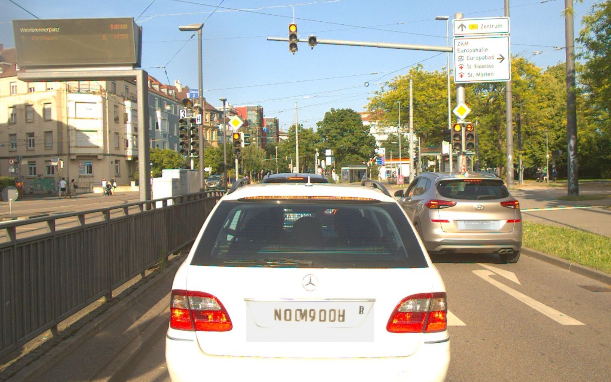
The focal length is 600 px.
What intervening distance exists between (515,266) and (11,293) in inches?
344

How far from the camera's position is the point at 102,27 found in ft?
27.3

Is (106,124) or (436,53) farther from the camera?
(106,124)

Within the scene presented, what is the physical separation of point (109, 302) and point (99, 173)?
73.1 metres

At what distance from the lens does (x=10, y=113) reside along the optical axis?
77534mm

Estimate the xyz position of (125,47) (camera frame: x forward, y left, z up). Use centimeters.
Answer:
(836, 249, 189)

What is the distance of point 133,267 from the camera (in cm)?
728

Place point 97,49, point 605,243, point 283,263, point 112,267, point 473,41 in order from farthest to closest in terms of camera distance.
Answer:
point 473,41, point 605,243, point 97,49, point 112,267, point 283,263

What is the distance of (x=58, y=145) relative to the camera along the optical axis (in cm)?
7349

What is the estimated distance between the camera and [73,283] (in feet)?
17.5

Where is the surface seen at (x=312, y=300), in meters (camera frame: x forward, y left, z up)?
(3.26, -0.04, -0.56)

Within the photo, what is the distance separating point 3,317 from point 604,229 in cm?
1393

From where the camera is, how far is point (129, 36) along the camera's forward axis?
8355mm

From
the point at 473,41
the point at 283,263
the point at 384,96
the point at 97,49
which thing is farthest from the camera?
the point at 384,96

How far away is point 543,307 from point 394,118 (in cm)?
6172

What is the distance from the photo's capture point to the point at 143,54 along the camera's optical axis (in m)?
8.77

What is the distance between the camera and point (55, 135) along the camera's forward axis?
242ft

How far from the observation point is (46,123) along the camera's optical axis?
7440 cm

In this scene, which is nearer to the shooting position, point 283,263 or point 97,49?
point 283,263

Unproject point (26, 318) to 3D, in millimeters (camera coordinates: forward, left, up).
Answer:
(4419, 2023, -883)

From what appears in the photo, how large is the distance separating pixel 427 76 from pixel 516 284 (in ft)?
204

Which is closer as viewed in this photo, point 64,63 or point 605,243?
point 64,63

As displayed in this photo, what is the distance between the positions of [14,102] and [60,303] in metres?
80.5
